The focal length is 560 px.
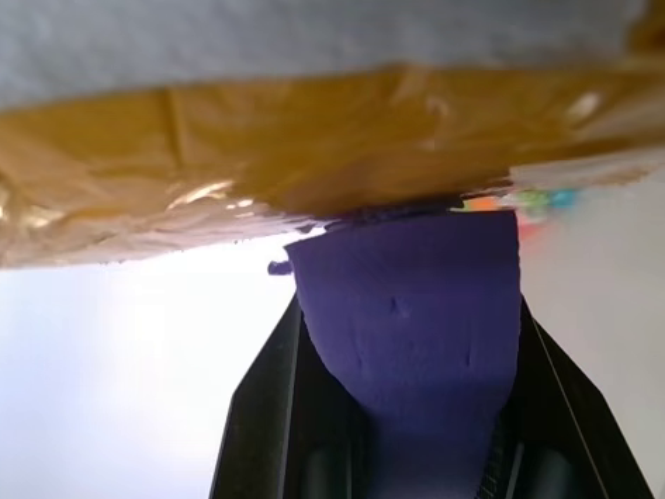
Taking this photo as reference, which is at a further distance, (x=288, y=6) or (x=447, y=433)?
(x=447, y=433)

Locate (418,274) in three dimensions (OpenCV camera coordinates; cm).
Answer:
(0.9, 0.3, 6.1)

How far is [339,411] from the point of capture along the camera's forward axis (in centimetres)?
6.1

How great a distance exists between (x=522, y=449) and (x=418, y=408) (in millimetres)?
12

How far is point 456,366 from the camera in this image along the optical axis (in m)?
0.063

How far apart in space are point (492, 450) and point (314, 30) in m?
0.053

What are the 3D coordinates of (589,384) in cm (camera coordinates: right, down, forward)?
(3.1, 1.6, 6.6)

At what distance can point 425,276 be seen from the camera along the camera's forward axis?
0.061m

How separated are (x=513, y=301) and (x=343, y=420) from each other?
23 mm

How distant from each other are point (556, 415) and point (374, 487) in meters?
0.025

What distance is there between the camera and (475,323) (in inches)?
2.42

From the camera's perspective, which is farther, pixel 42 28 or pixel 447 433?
pixel 447 433

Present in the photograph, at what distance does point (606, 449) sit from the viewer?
0.060 meters

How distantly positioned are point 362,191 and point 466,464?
0.037 metres

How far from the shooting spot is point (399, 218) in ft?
0.204

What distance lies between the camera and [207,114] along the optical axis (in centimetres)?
5.2

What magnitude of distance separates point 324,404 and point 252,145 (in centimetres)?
2.9

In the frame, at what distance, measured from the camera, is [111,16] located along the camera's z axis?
0.148 ft

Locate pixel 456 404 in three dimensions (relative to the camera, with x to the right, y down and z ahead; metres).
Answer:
(0.014, 0.018, 0.065)

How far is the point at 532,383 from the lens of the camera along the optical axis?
0.065 m
